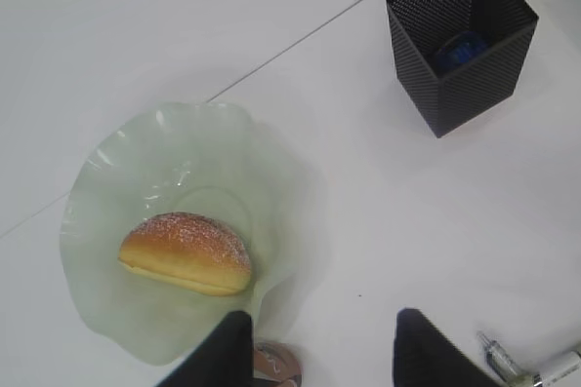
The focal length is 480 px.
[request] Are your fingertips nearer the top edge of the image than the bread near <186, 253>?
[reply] No
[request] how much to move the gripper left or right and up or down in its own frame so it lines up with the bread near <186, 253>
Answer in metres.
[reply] 0.10 metres to the left and 0.09 metres down
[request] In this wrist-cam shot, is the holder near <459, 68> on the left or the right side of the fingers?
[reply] Right
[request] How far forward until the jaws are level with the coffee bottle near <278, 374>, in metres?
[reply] 0.18 metres
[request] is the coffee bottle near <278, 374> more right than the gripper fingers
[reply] No
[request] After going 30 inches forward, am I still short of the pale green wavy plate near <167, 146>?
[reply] No
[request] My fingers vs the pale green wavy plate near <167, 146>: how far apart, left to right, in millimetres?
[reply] 137 millimetres to the left
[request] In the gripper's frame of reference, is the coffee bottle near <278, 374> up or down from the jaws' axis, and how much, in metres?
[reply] 0.15 metres down
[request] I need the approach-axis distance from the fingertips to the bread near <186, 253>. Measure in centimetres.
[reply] 24 centimetres
